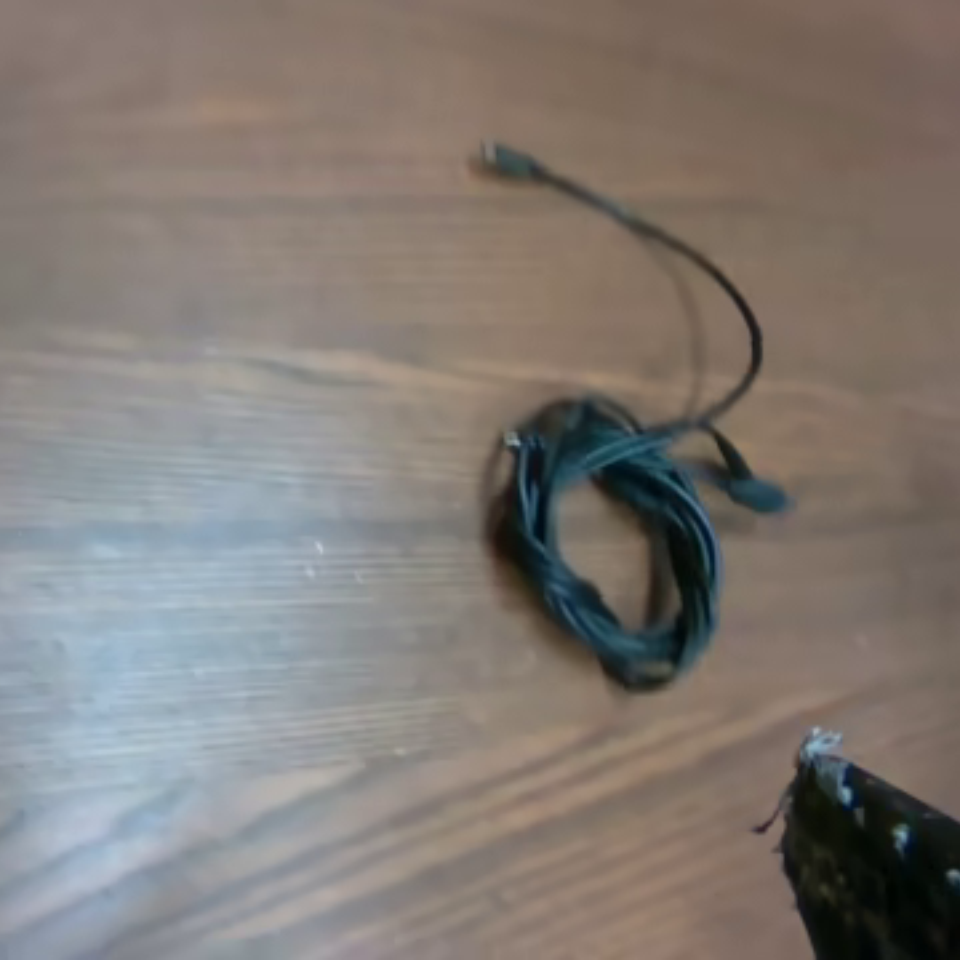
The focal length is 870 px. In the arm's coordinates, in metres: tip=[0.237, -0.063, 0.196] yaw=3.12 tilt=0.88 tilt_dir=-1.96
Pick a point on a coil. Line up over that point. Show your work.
Coil: pixel (614, 534)
Where the gripper would land: (108, 790)
Gap right in the picture ≈ 0.209 m
Gap up in the picture ≈ 0.112 m
Picture right, in the arm's axes = (cos(yaw), sin(yaw)) = (cos(3.12), sin(3.12)) = (-1.000, 0.022)
Picture up, in the arm's axes = (-sin(yaw), cos(yaw)) = (-0.022, -1.000)
Move = gap right · picture right + gap up · picture up = 0.209 · (-1.000, 0.022) + 0.112 · (-0.022, -1.000) = (-0.211, -0.107) m
Goal = tip + move = (0.237, -0.063) + (-0.211, -0.107) = (0.026, -0.170) m
Distance to move = √((-0.211)² + (-0.107)²) = 0.237 m
Lined up to begin with (within 0.02 m)? 0.237 ≥ 0.02, so no
